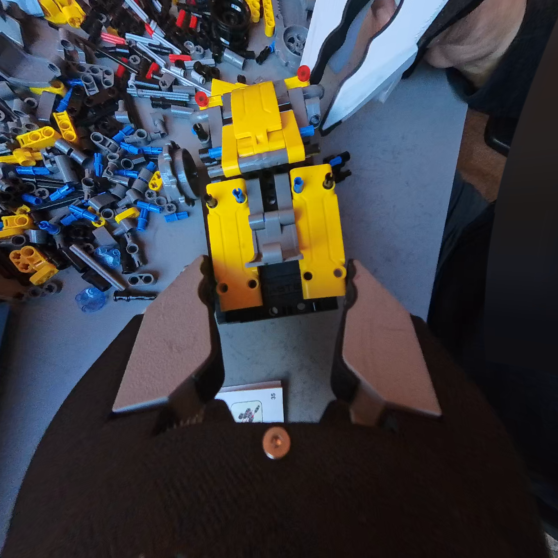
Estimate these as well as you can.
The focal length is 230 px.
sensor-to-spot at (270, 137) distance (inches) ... 4.6
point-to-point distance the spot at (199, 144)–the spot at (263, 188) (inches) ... 3.6
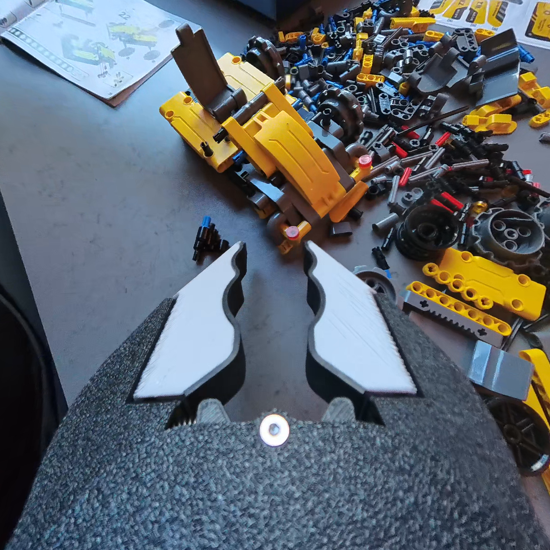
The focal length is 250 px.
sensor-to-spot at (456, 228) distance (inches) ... 5.7
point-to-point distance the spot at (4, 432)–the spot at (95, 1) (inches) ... 16.6
